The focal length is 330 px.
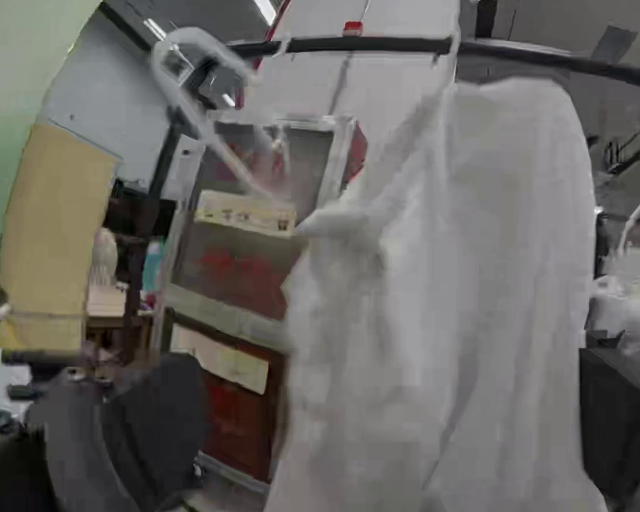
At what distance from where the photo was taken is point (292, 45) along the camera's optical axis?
36.5 centimetres

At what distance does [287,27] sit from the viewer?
1533mm

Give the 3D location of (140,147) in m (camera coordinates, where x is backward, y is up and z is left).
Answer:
(-4.837, 1.640, 3.050)

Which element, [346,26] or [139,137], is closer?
[346,26]

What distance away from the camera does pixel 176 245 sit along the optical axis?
4.186 ft

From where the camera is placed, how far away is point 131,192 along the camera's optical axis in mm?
2792

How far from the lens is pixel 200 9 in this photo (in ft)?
12.900

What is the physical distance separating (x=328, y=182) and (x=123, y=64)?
4922mm

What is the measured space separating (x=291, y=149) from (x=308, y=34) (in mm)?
836

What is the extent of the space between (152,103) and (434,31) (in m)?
5.096

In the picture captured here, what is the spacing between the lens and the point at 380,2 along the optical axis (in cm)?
136.6

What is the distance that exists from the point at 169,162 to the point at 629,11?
3.964 meters

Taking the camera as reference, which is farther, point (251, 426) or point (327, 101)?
point (327, 101)

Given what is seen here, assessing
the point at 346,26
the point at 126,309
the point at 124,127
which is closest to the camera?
the point at 126,309

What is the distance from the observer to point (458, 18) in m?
1.241

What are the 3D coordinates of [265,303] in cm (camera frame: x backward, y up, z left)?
(-112.5, -16.4, 18.8)

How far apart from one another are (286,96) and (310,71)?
0.557ft

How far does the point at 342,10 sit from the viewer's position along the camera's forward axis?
1431 millimetres

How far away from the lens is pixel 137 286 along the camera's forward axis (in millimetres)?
418

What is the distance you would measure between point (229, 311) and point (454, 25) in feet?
5.322

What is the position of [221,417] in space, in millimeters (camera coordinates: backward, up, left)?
(-1155, -618, 392)

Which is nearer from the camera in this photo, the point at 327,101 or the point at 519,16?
the point at 327,101

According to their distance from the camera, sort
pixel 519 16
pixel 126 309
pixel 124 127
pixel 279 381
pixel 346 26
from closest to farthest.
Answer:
1. pixel 126 309
2. pixel 279 381
3. pixel 346 26
4. pixel 519 16
5. pixel 124 127
